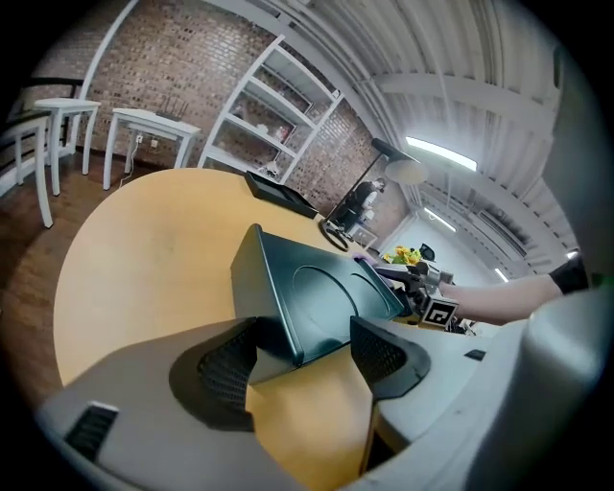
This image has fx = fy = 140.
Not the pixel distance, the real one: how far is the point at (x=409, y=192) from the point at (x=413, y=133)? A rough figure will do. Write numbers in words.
two hundred twenty-nine centimetres

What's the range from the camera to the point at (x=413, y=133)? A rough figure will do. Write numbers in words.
two hundred thirteen centimetres

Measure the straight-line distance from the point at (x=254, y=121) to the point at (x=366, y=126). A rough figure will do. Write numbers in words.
two hundred two centimetres

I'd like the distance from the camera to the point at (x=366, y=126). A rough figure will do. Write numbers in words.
two hundred nineteen centimetres

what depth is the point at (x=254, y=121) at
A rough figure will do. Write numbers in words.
one hundred fifty-five centimetres

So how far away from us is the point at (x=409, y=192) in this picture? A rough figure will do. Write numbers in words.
four hundred centimetres

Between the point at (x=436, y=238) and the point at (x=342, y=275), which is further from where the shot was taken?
the point at (x=436, y=238)

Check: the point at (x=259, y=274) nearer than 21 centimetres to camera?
yes

